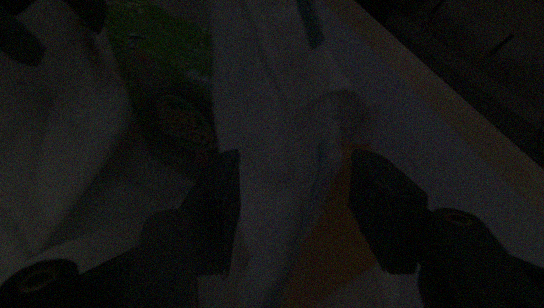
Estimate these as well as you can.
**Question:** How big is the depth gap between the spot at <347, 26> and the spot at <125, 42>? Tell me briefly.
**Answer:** Estimated 23.3 centimeters.

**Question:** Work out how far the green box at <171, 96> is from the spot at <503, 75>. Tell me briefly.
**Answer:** roughly 163.4 centimeters

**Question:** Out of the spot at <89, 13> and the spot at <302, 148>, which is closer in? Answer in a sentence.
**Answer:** That would be the spot at <302, 148>.

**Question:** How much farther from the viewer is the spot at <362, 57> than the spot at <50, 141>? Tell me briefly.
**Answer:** Around 17.4 centimeters, I think.

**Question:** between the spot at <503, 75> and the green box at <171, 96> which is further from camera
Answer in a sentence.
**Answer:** The spot at <503, 75> is further away.

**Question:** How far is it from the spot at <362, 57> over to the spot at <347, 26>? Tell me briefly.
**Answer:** About 7.1 centimeters apart.

